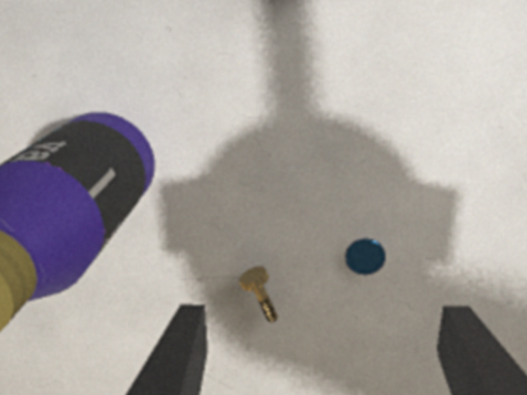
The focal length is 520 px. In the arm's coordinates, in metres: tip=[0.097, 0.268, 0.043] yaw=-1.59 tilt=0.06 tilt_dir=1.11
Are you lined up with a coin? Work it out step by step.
Coin: pixel (366, 256)
Going straight down, the gripper lands at: (319, 172)
Offset right in the picture ≈ 0.024 m
Offset up in the picture ≈ -0.043 m
Picture right, in the arm's axes = (cos(yaw), sin(yaw)) = (cos(-1.59), sin(-1.59)) = (-0.019, -1.000)
Picture up, in the arm's axes = (-sin(yaw), cos(yaw)) = (1.000, -0.019)
Move = offset right × picture right + offset up × picture up = 0.024 × (-0.019, -1.000) + (-0.043) × (1.000, -0.019) = (-0.043, -0.023) m
Target = tip + move = (0.097, 0.268) + (-0.043, -0.023) = (0.054, 0.245) m
Length of the move = √((-0.043)² + (-0.023)²) = 0.049 m
Lined up (within 0.02 m)? 0.049 ≥ 0.02, so no
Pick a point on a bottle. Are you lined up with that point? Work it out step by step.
Bottle: pixel (31, 226)
Going straight down, the gripper lands at: (319, 172)
Offset right in the picture ≈ -0.087 m
Offset up in the picture ≈ 0.014 m (measured in the arm's xy plane; from this camera angle, the point appears below the landing spot)
Picture right, in the arm's axes = (cos(yaw), sin(yaw)) = (cos(-1.59), sin(-1.59)) = (-0.019, -1.000)
Picture up, in the arm's axes = (-sin(yaw), cos(yaw)) = (1.000, -0.019)
Move = offset right × picture right + offset up × picture up = -0.087 × (-0.019, -1.000) + 0.014 × (1.000, -0.019) = (0.016, 0.087) m
Target = tip + move = (0.097, 0.268) + (0.016, 0.087) = (0.113, 0.355) m
Length of the move = √(0.016² + 0.087²) = 0.088 m
Lined up (within 0.02 m)? 0.088 ≥ 0.02, so no
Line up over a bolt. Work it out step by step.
Bolt: pixel (255, 283)
Going straight down, the gripper lands at: (319, 172)
Offset right in the picture ≈ -0.029 m
Offset up in the picture ≈ -0.052 m
Picture right, in the arm's axes = (cos(yaw), sin(yaw)) = (cos(-1.59), sin(-1.59)) = (-0.019, -1.000)
Picture up, in the arm's axes = (-sin(yaw), cos(yaw)) = (1.000, -0.019)
Move = offset right × picture right + offset up × picture up = -0.029 × (-0.019, -1.000) + (-0.052) × (1.000, -0.019) = (-0.051, 0.030) m
Target = tip + move = (0.097, 0.268) + (-0.051, 0.030) = (0.046, 0.298) m
Length of the move = √((-0.051)² + 0.030²) = 0.059 m
Lined up already (within 0.02 m)? 0.059 ≥ 0.02, so no
